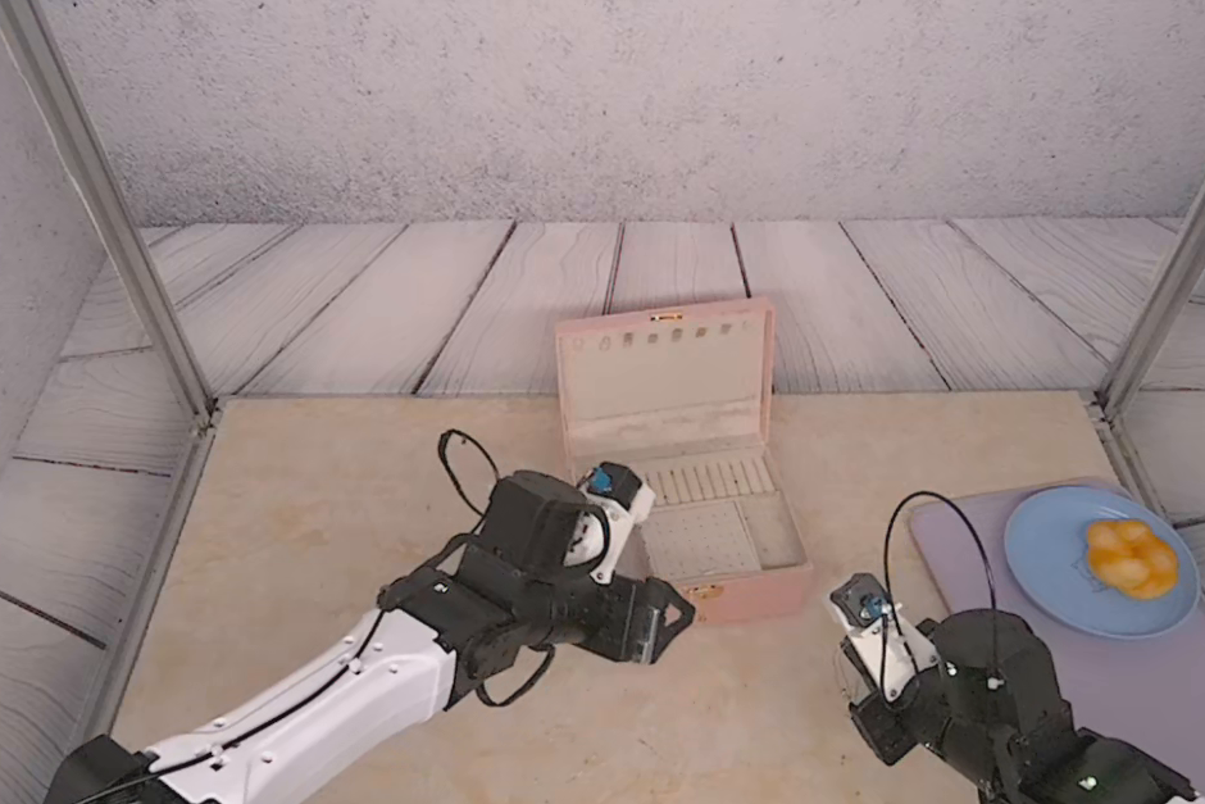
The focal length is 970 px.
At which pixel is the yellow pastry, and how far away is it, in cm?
(1128, 557), 103.2 cm
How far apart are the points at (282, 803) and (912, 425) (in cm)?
93.2
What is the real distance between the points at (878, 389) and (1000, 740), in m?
0.729
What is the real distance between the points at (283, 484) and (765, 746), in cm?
63.1
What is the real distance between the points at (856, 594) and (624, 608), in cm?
17.0
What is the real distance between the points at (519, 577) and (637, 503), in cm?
15.2
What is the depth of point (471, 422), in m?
1.222
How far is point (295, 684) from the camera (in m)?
0.530
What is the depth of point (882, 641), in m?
0.671
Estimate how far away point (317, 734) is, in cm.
51.0
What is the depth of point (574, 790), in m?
0.910
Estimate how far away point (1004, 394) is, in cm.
125.7
